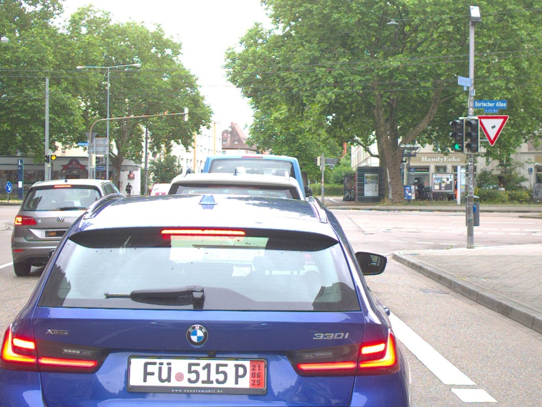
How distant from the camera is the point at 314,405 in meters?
4.32

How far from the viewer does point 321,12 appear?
70.8 meters

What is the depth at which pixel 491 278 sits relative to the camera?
1798 centimetres

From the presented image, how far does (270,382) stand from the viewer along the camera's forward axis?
172 inches

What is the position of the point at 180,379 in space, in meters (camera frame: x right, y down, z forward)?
(-0.34, 0.65, 4.34)

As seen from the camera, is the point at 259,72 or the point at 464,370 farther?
the point at 259,72

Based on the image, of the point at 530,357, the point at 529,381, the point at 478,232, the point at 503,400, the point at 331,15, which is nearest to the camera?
the point at 503,400

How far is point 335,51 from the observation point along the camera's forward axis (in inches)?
2766

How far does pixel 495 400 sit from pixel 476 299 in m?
7.87

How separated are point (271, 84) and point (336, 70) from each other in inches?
207

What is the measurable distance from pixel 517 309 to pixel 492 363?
154 inches

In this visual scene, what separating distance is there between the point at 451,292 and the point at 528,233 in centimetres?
1850

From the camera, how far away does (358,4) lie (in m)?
68.3

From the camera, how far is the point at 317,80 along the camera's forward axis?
226ft

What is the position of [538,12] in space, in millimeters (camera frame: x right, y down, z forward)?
(15695, -11136, 67995)

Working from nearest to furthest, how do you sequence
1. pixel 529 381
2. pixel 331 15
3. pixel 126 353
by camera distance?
pixel 126 353 → pixel 529 381 → pixel 331 15

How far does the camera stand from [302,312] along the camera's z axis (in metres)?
4.61

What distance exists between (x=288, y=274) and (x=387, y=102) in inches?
2815

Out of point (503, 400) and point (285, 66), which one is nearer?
point (503, 400)

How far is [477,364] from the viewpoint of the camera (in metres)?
10.1

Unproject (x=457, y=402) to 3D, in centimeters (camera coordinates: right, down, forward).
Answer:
(132, 140, 821)

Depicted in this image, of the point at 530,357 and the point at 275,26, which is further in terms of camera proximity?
the point at 275,26

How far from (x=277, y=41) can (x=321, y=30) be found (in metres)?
6.00
